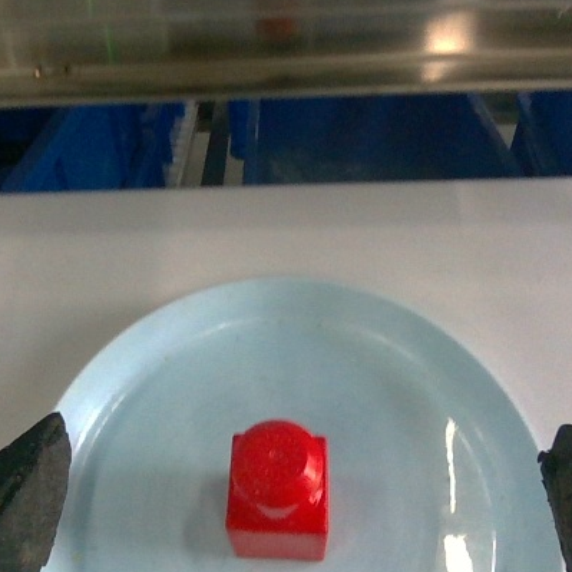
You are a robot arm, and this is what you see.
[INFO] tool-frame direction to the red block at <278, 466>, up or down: Down.
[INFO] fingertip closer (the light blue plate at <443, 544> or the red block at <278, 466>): The red block.
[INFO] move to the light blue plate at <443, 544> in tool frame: Right by 2.3 inches, down by 4.0 inches, forward by 2.2 inches.
